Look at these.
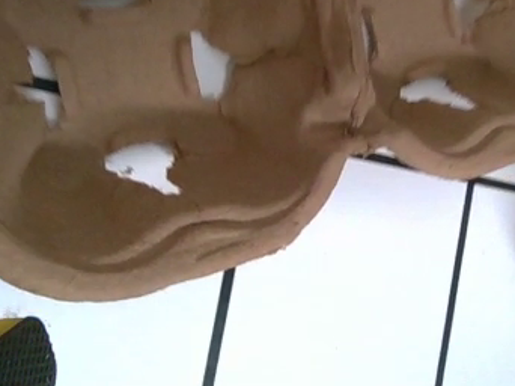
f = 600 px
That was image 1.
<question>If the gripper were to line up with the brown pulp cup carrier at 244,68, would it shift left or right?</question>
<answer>left</answer>
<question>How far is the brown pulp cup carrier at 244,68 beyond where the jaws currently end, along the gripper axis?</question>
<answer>4.4 in</answer>
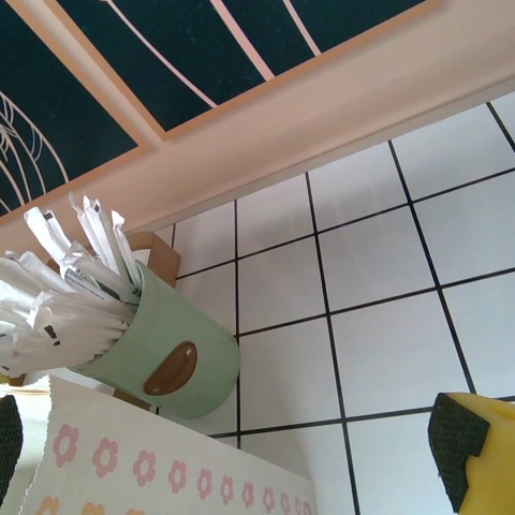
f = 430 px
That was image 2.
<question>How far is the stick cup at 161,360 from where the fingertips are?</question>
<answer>10.4 in</answer>
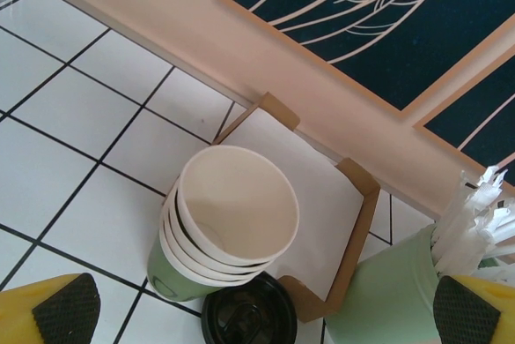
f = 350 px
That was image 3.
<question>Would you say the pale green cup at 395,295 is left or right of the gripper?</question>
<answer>right</answer>
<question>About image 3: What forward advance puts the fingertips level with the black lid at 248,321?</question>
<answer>6.3 in</answer>
